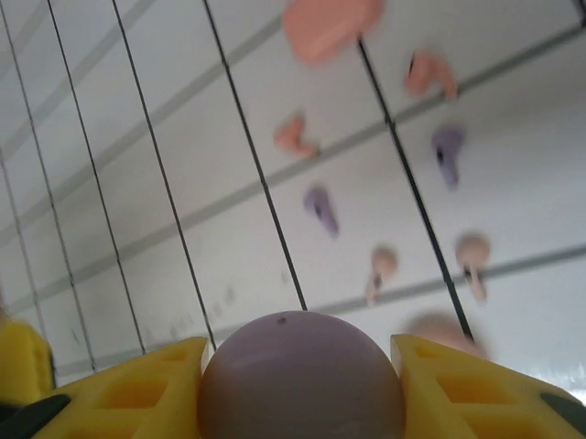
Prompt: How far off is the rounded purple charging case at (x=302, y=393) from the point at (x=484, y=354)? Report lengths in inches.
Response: 6.5 inches

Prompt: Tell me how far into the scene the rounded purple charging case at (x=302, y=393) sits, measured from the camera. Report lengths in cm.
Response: 7.6 centimetres

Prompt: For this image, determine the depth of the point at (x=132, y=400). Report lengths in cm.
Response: 7.0 centimetres

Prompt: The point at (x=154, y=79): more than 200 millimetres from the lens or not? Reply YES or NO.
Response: YES

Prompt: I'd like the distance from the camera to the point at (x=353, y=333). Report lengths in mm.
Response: 84 millimetres

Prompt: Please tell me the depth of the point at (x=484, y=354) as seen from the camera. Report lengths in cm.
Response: 19.9 centimetres

